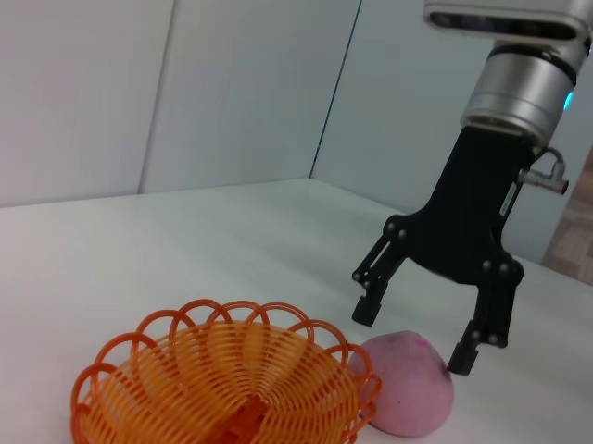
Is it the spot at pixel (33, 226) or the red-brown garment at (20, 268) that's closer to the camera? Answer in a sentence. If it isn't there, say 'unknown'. unknown
